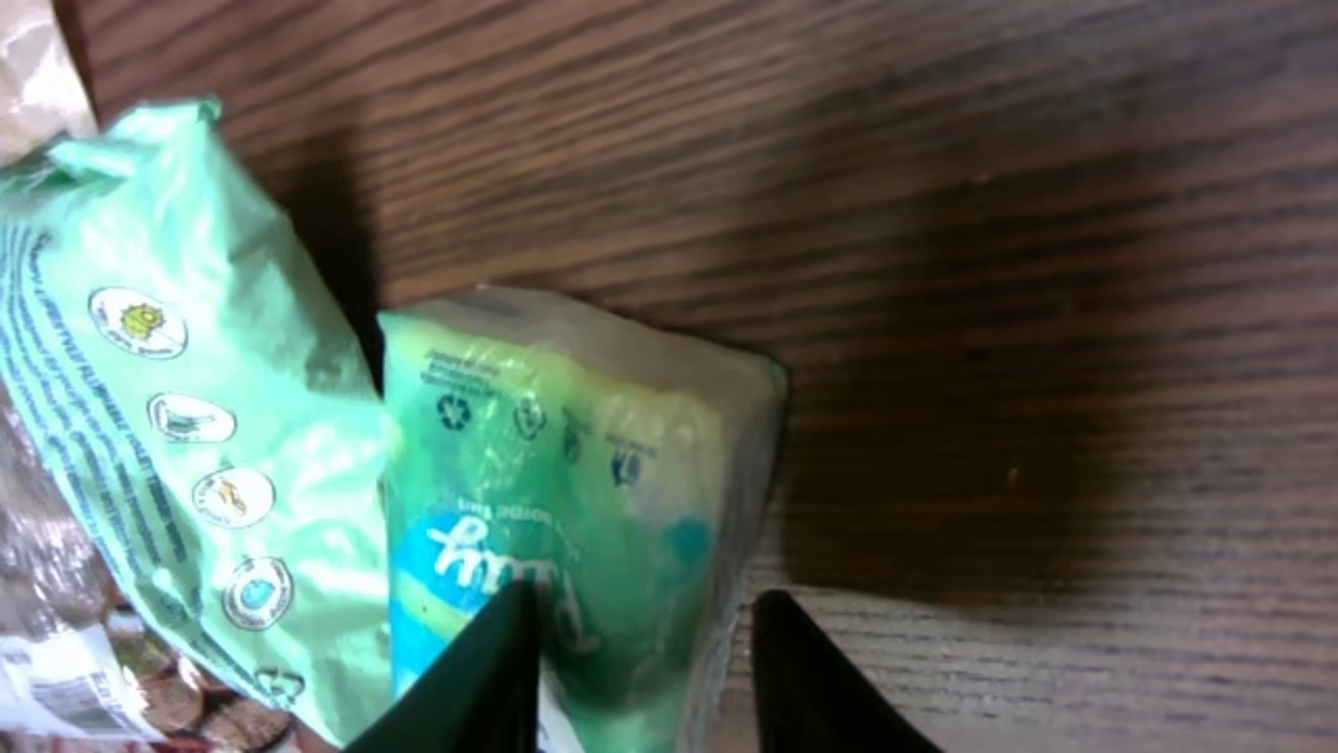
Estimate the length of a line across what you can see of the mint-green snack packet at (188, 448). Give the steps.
Actual size ≈ 5.3 cm
Opposite edges: (75, 514), (359, 349)
Apparent size = sqrt((359 - 75)^2 + (514 - 349)^2) = 328 px
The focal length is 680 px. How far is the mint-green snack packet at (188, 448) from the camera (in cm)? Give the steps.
Depth = focal length * actual size / apparent size = 680 * 5.3 / 328 = 11.0 cm
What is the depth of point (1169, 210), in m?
0.073
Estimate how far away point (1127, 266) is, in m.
0.076
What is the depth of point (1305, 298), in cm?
7.1
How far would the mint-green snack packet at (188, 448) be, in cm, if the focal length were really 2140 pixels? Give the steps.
Depth = focal length * actual size / apparent size = 2140 * 5.3 / 328 = 34.6 cm
